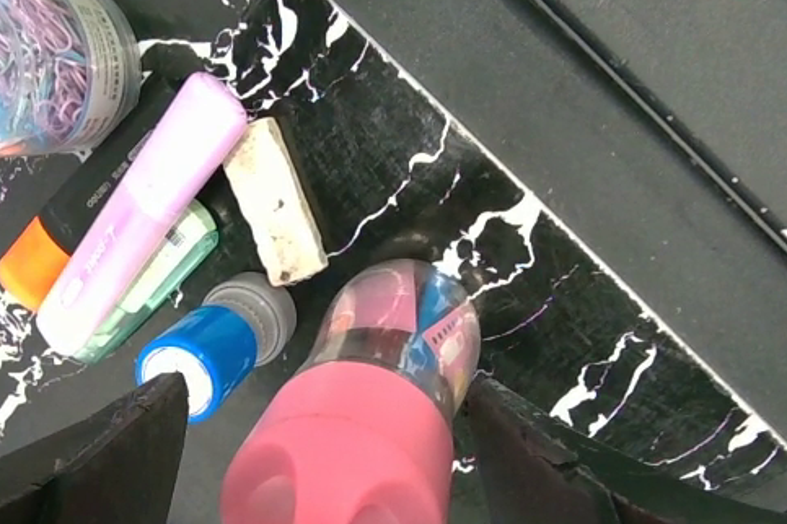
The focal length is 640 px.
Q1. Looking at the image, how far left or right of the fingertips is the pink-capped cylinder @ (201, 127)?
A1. left 1.6 in

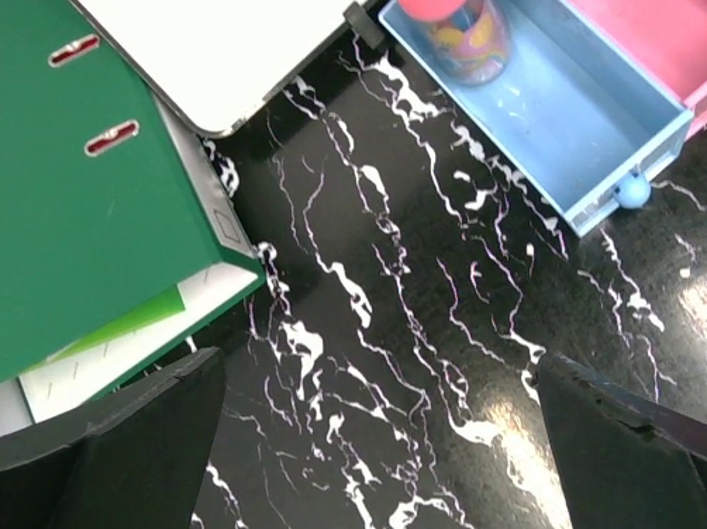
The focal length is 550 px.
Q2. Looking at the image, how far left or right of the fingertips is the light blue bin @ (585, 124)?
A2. right 4.8 in

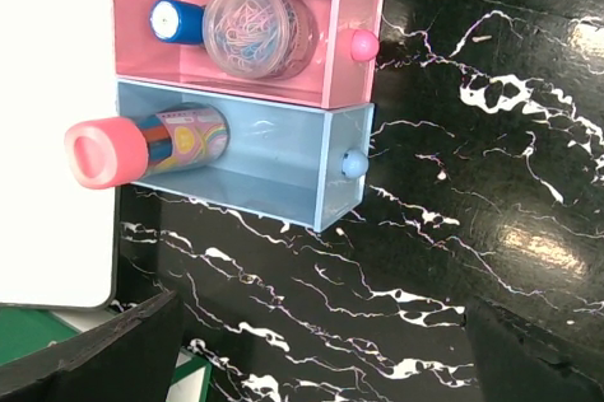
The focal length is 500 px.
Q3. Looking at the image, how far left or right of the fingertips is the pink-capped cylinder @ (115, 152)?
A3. left 5.0 in

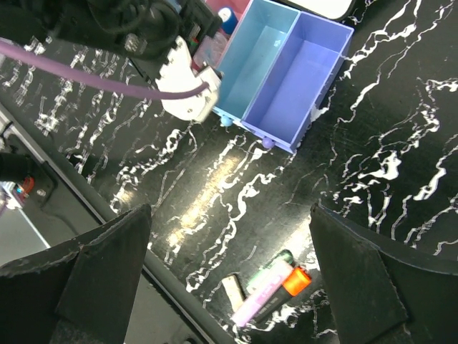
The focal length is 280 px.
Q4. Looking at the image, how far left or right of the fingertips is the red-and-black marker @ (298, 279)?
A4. right 3.8 in

